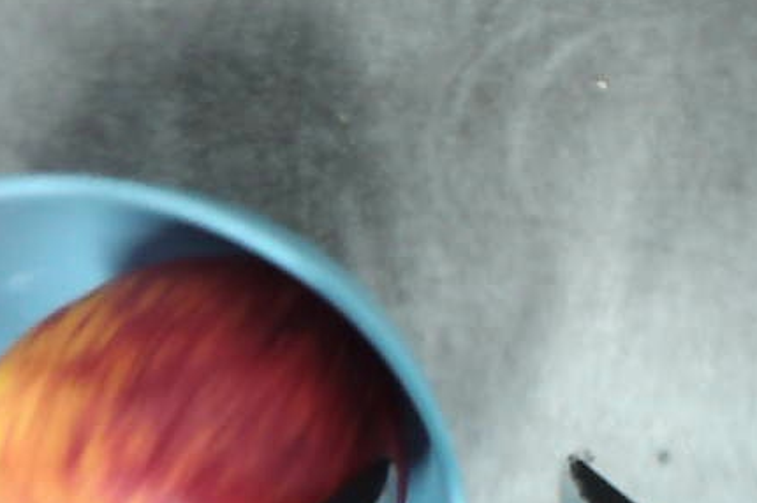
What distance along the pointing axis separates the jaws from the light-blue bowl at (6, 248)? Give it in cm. 2.7 cm or so.
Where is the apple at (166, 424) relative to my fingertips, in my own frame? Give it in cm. Looks like 4.5 cm to the left, 1.9 cm up and 1.6 cm back.
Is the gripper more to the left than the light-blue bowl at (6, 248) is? no
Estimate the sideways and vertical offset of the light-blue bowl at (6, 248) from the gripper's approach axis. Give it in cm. To line the gripper up with the light-blue bowl at (6, 248) in its own frame, it should move 8.8 cm to the left and 3.2 cm up.
